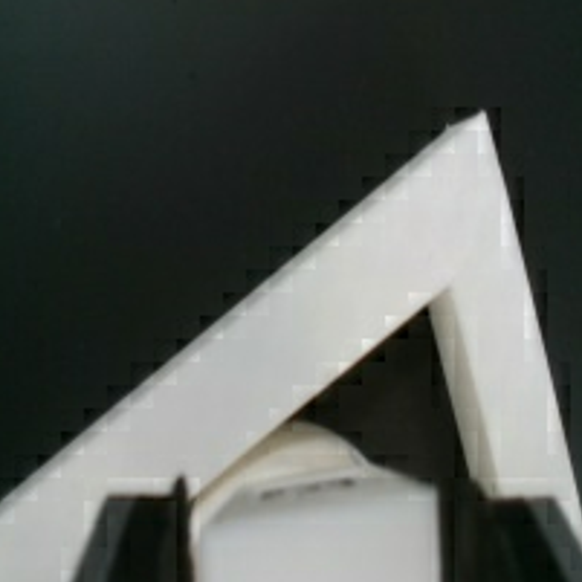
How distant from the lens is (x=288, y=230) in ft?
0.506

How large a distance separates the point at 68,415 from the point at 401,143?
0.123 metres

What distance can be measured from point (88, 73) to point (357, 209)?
9.1cm

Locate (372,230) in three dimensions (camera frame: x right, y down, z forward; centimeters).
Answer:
(2.2, -0.9, 12.6)

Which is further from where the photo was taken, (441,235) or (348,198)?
(348,198)

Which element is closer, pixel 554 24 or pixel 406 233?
pixel 406 233

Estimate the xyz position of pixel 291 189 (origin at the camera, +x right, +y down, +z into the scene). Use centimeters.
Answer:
(0.0, -1.9, 15.3)

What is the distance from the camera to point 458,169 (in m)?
0.126

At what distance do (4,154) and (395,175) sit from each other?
0.419 ft

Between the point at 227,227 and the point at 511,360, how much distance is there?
9.0 centimetres

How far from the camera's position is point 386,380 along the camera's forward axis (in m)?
0.157

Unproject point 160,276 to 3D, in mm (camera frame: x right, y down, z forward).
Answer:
(-44, -3, 154)

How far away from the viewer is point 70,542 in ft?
0.415

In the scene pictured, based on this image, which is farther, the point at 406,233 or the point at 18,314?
the point at 18,314

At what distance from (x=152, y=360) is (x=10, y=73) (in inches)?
2.72

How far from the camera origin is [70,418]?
0.156 metres

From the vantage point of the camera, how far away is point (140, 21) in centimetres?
15.0

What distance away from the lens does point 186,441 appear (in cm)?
12.6

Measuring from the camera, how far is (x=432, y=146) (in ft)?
0.466

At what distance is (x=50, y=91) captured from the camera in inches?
5.91
